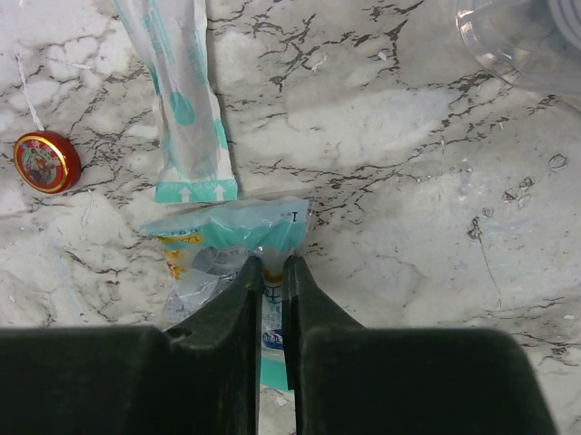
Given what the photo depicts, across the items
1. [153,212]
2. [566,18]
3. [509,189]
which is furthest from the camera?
[153,212]

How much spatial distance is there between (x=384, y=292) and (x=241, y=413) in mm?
100

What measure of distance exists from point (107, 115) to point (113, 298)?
9.0cm

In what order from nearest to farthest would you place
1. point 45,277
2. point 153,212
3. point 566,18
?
point 566,18, point 153,212, point 45,277

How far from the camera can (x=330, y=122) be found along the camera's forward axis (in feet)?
0.427

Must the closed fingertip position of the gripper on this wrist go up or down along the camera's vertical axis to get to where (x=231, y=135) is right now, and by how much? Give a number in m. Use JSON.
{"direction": "up", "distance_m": 0.050}

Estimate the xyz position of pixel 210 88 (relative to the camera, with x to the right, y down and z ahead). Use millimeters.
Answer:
(-29, -47, 127)

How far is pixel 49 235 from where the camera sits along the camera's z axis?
0.551 ft

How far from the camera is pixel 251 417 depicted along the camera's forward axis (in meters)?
0.079

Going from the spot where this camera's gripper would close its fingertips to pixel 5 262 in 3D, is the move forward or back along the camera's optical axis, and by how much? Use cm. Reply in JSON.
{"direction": "forward", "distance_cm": 2.9}

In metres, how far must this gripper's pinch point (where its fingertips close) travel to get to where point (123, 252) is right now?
0.074

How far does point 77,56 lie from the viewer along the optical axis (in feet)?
0.437

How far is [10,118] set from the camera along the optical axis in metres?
0.147

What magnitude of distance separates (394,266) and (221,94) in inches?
3.81

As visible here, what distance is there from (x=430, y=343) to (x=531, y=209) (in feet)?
0.414

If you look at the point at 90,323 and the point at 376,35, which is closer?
the point at 376,35

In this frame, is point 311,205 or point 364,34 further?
point 311,205

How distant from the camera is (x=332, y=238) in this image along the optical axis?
14.8 centimetres

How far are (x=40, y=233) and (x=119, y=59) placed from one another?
9.4cm

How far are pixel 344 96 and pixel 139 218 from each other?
0.332 ft

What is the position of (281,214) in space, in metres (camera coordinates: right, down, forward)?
(-0.004, -0.002, 0.139)

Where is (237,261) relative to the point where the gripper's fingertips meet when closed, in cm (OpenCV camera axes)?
(-1.6, -0.1, -0.3)

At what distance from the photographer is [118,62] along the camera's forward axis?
0.132 meters

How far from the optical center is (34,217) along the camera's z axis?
0.165 m

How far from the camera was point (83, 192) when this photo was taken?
0.512 ft

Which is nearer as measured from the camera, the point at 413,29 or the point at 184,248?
the point at 413,29

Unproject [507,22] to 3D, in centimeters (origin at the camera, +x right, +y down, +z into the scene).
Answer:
(6.7, -6.1, 11.0)
